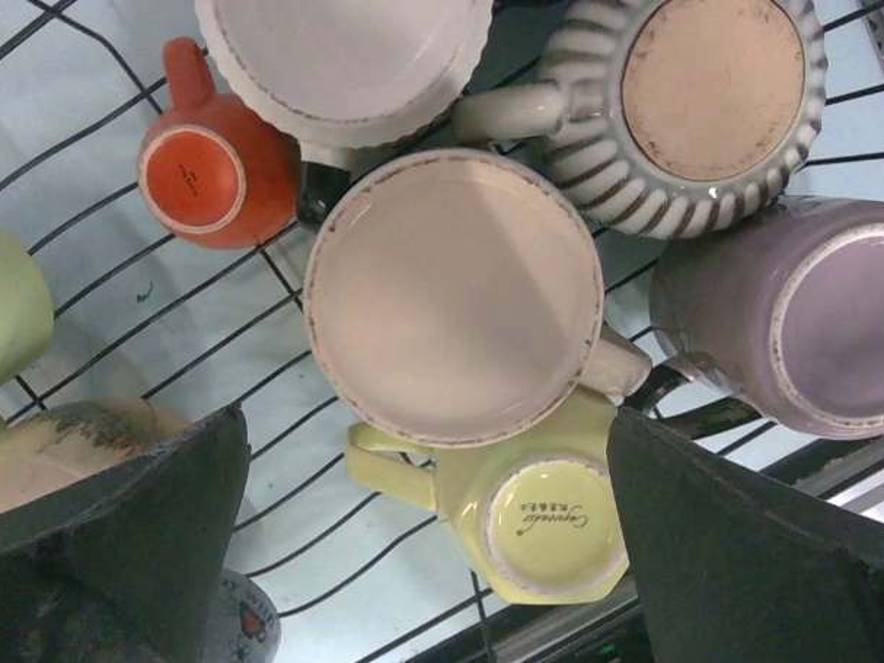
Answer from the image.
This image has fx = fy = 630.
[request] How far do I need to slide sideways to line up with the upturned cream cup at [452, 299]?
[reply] 6 millimeters to the right
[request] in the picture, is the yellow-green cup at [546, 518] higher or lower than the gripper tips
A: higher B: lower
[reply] B
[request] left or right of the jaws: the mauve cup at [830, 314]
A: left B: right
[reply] B
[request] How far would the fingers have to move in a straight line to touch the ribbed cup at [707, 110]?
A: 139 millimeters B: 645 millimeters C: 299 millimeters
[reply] A
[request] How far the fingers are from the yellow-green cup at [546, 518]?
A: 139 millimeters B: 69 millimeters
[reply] B
